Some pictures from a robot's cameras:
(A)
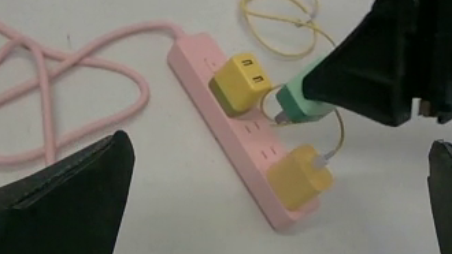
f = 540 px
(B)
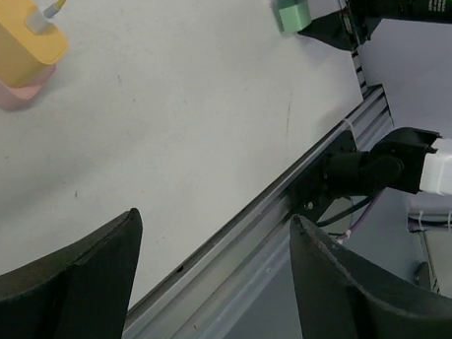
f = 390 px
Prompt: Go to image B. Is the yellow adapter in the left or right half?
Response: left

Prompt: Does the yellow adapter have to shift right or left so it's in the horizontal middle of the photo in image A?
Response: left

